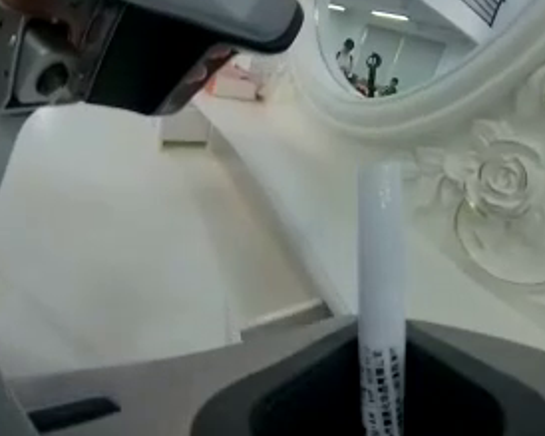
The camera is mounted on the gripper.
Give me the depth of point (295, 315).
Somewhere near 0.199 meters.

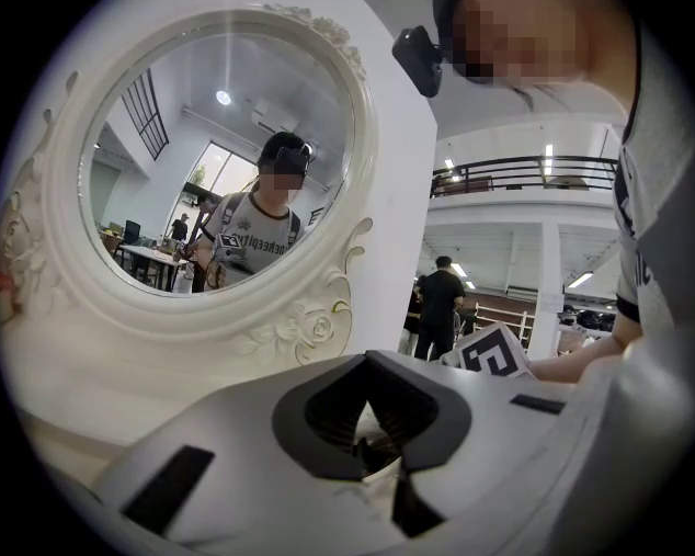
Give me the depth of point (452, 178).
Somewhere near 2.429 meters.

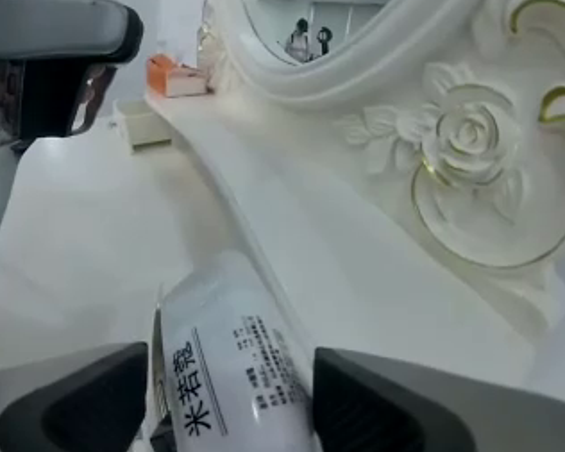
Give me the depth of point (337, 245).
Somewhere near 0.202 meters.

